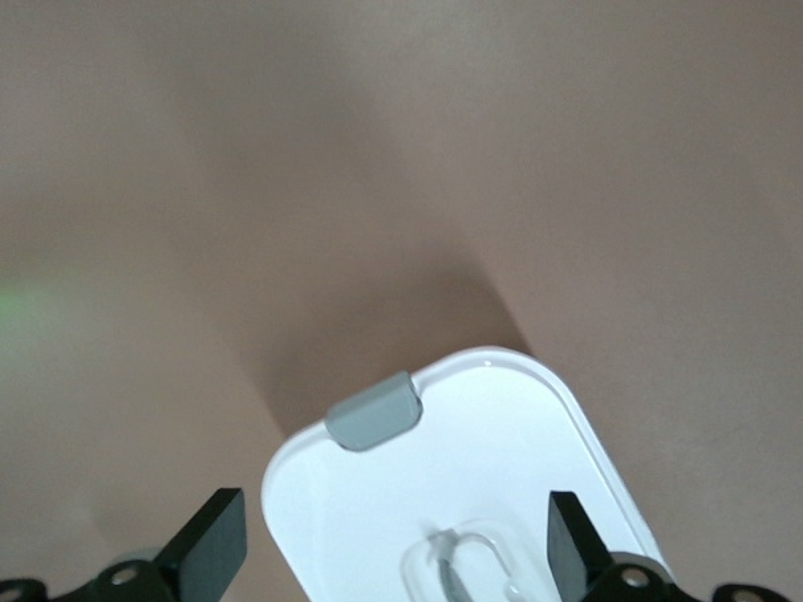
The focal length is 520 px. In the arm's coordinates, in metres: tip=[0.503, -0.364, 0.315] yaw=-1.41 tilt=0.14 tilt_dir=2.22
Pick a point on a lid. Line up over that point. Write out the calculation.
Lid: at (345, 531)
Going straight down, the gripper lands at: (444, 382)
Gap right in the image: about -0.071 m
Gap up in the image: about -0.109 m
Image right, in the arm's axes = (cos(yaw), sin(yaw)) = (cos(-1.41), sin(-1.41)) = (0.160, -0.987)
Image up, in the arm's axes = (-sin(yaw), cos(yaw)) = (0.987, 0.160)
Move = gap right * image right + gap up * image up = -0.071 * (0.160, -0.987) + (-0.109) * (0.987, 0.160) = (-0.119, 0.053) m
Target = tip + move = (0.503, -0.364) + (-0.119, 0.053) = (0.384, -0.311) m
Length of the move = sqrt((-0.119)^2 + 0.053^2) = 0.130 m
Lined up before the move (within 0.02 m)? 0.130 >= 0.02, so no
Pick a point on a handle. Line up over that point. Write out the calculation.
Handle: at (466, 577)
Going straight down, the gripper lands at: (444, 382)
Gap right in the image: about 0.012 m
Gap up in the image: about -0.142 m
Image right, in the arm's axes = (cos(yaw), sin(yaw)) = (cos(-1.41), sin(-1.41)) = (0.160, -0.987)
Image up, in the arm's axes = (-sin(yaw), cos(yaw)) = (0.987, 0.160)
Move = gap right * image right + gap up * image up = 0.012 * (0.160, -0.987) + (-0.142) * (0.987, 0.160) = (-0.138, -0.035) m
Target = tip + move = (0.503, -0.364) + (-0.138, -0.035) = (0.365, -0.399) m
Length of the move = sqrt((-0.138)^2 + (-0.035)^2) = 0.142 m
Lined up before the move (within 0.02 m)? 0.142 >= 0.02, so no
